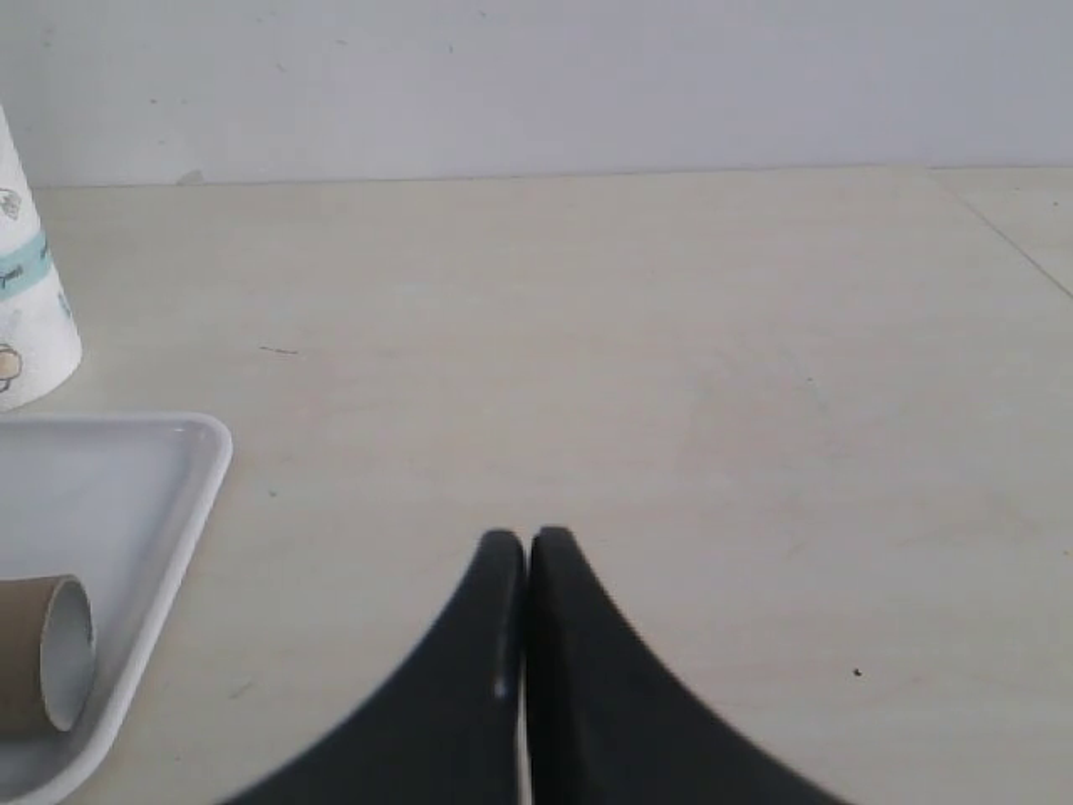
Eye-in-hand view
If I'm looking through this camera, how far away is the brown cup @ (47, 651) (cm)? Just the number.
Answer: 26.7
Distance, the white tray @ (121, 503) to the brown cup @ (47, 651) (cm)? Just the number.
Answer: 9.7
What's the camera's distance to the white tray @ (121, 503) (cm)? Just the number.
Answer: 35.7
